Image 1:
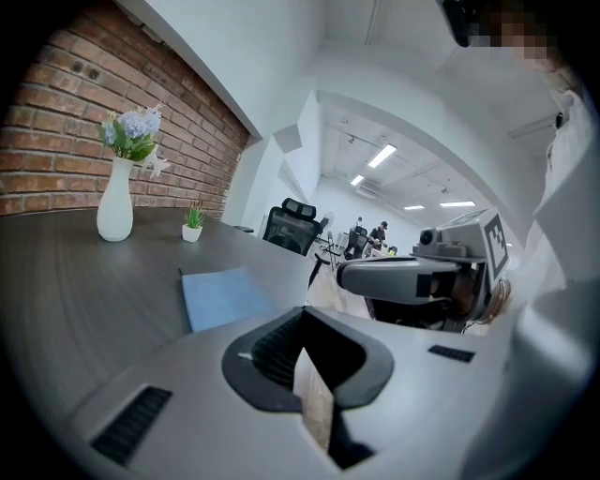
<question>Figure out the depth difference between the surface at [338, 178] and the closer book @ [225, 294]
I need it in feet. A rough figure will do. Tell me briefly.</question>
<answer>by 14 feet</answer>
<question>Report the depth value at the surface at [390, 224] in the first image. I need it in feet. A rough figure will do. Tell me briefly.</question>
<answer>That's 15 feet.</answer>
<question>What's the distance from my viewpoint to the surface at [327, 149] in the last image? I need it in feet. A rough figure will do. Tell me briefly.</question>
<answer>Approximately 12 feet.</answer>
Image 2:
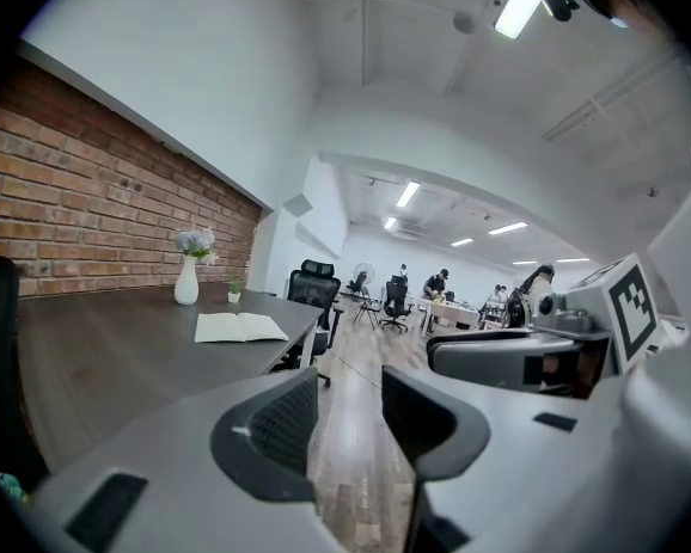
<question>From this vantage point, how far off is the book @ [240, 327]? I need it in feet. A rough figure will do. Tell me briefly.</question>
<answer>That's 2 feet.</answer>
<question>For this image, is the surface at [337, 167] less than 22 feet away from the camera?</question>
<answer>Yes</answer>
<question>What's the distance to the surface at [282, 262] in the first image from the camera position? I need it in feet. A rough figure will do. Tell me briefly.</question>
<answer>2 feet, roughly.</answer>
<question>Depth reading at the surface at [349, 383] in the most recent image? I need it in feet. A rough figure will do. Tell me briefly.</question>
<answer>Depth: 5 feet.</answer>
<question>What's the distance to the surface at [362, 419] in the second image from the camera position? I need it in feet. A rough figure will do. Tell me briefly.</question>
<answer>About 4 feet from the camera.</answer>
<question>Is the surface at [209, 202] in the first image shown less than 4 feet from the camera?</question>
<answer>Yes</answer>
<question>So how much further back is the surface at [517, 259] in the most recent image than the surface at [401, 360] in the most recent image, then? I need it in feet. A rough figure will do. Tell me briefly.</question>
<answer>Close to 6 feet.</answer>
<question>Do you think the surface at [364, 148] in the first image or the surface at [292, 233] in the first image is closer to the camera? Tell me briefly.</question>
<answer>Should be the surface at [292, 233] in the first image.</answer>
